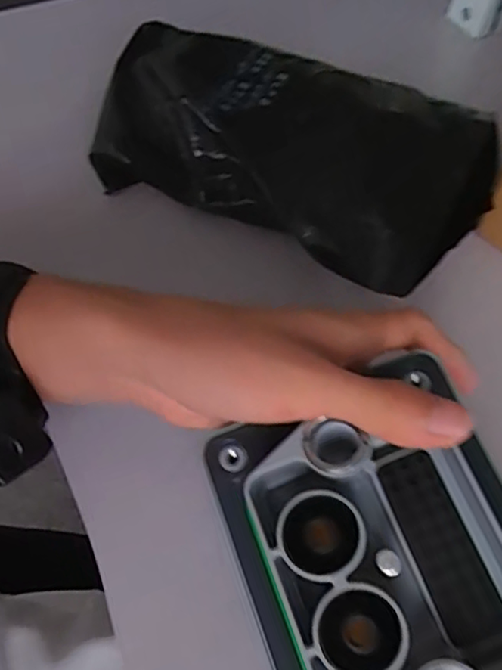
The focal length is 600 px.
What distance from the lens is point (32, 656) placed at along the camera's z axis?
0.331 meters

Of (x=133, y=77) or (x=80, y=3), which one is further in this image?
(x=80, y=3)

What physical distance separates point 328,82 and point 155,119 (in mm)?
111

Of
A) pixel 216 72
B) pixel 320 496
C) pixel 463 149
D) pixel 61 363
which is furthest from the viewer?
pixel 216 72

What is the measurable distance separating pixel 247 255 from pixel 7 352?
0.647ft

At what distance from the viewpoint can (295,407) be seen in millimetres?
214

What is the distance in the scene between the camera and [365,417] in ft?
0.682

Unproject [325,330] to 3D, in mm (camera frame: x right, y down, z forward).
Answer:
(29, -1, 235)

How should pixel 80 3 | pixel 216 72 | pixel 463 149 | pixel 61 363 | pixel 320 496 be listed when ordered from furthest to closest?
pixel 80 3, pixel 216 72, pixel 463 149, pixel 61 363, pixel 320 496

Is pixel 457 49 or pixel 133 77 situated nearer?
pixel 133 77

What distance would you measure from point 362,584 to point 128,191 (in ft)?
0.988

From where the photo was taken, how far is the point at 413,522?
0.830ft

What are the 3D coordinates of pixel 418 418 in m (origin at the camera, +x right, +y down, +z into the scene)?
(0.057, 0.029, 0.204)

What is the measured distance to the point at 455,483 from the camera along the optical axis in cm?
22.7

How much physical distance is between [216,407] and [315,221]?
165 mm

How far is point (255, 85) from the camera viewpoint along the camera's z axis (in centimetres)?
37.2

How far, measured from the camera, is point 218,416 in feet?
0.729

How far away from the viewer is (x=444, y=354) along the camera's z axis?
0.274m

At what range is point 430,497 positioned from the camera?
0.253 m

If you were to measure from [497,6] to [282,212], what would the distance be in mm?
323

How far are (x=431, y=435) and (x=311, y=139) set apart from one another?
21.7cm

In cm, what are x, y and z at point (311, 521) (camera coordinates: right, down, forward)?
(2.2, 6.7, 20.9)

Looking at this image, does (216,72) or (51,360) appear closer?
(51,360)
